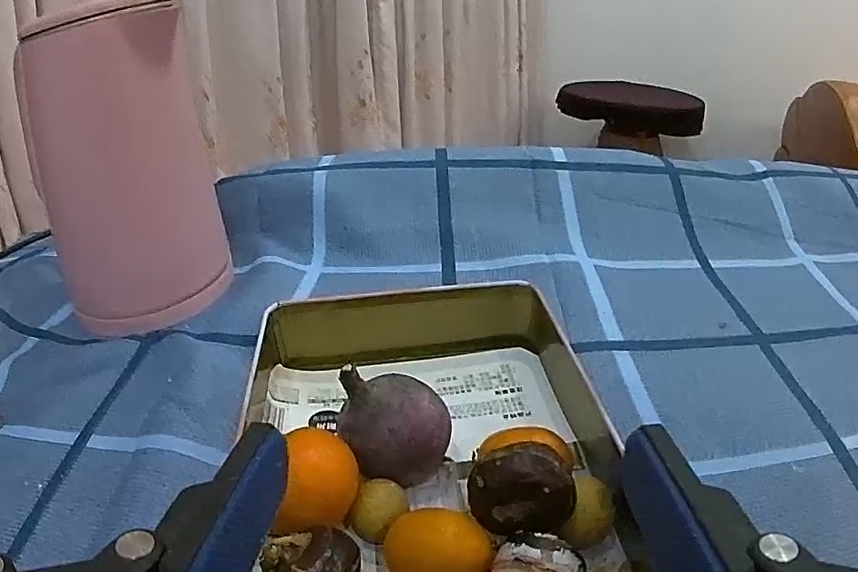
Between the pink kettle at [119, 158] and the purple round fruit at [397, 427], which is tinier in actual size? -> the purple round fruit
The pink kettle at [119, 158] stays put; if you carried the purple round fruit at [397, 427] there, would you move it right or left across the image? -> left
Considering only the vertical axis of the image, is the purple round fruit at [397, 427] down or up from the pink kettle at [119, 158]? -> down
